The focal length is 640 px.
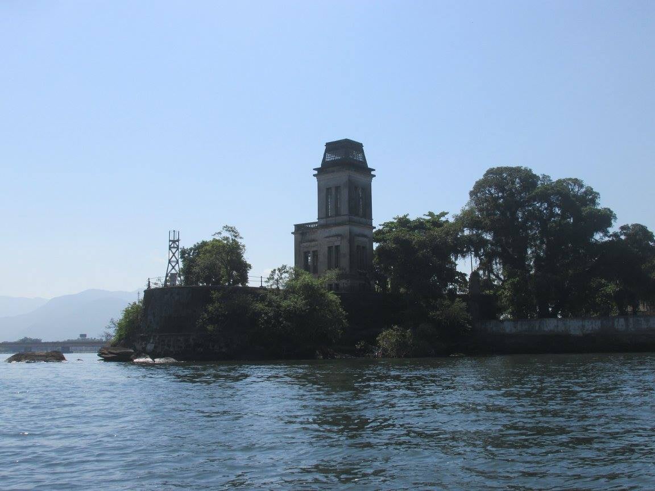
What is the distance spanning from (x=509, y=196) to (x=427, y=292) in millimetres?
12789

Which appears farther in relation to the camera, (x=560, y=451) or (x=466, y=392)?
(x=466, y=392)

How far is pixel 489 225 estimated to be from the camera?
6250cm

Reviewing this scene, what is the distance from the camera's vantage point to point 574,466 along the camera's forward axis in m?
13.0

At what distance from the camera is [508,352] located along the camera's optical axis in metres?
60.1

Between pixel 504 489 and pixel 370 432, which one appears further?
pixel 370 432

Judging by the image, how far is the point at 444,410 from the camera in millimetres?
20953

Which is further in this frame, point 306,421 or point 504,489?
point 306,421

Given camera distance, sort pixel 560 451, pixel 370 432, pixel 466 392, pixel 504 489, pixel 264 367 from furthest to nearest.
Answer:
pixel 264 367
pixel 466 392
pixel 370 432
pixel 560 451
pixel 504 489

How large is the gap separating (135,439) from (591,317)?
4928 cm

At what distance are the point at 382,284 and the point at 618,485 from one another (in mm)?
58708

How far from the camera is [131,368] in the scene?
47.7 metres

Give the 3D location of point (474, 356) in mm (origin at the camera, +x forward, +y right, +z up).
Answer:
(56062, 12911, -9715)

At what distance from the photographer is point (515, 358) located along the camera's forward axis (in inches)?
1951

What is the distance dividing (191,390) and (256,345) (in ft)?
85.8

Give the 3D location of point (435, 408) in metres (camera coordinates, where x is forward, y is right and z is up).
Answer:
(21.45, 3.62, -5.49)

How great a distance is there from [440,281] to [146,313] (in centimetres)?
2792

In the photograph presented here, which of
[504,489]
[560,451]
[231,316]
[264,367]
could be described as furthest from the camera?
[231,316]

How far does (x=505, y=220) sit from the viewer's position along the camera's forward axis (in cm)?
6209

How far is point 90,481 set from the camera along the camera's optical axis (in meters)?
12.8

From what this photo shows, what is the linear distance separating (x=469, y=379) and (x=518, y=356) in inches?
979

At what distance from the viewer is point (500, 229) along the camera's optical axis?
6209 centimetres

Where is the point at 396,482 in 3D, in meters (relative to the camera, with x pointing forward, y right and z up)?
(12.18, 1.31, -4.53)
